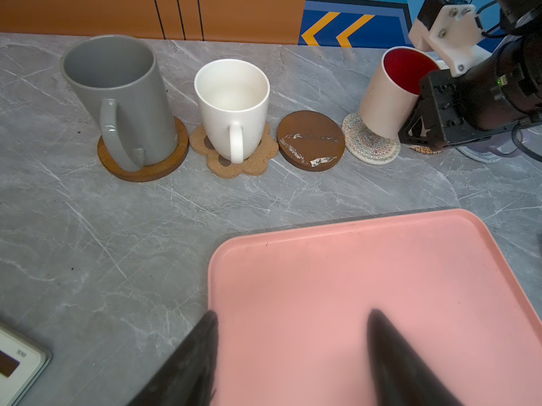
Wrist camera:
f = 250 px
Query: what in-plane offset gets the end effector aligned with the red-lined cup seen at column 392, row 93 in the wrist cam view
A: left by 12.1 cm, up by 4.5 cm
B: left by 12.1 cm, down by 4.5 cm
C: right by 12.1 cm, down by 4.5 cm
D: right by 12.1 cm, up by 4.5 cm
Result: D
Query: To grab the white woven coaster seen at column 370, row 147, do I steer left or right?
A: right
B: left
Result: A
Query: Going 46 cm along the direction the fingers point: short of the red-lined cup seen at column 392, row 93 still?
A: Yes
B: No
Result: B
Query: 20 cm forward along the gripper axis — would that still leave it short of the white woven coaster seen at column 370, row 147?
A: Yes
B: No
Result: A
